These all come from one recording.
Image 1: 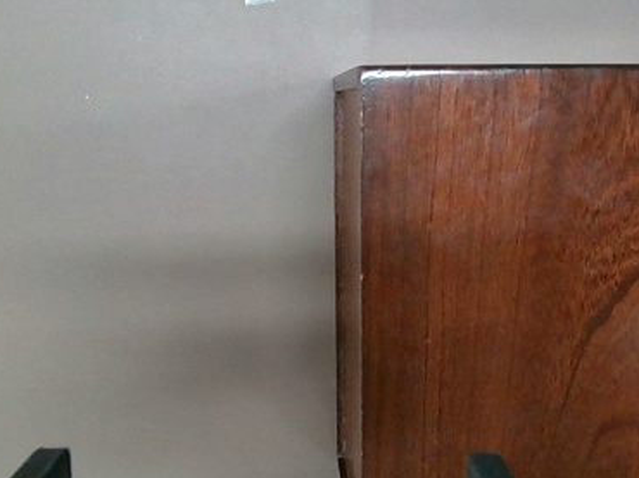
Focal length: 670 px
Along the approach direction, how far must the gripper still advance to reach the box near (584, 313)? About 21.0 cm.
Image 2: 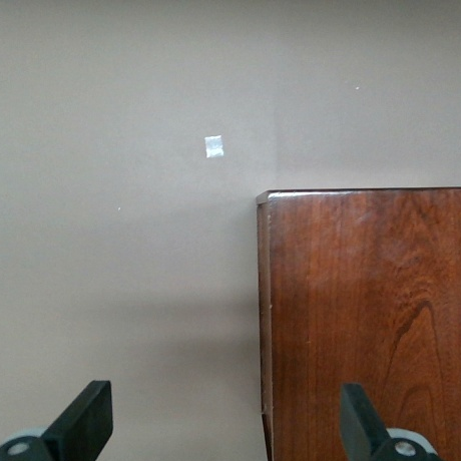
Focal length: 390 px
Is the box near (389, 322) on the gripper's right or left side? Right.
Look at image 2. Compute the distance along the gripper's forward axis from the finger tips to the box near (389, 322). About 22.2 cm.
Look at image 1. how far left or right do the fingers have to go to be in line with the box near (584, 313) Right: 16.2 cm.
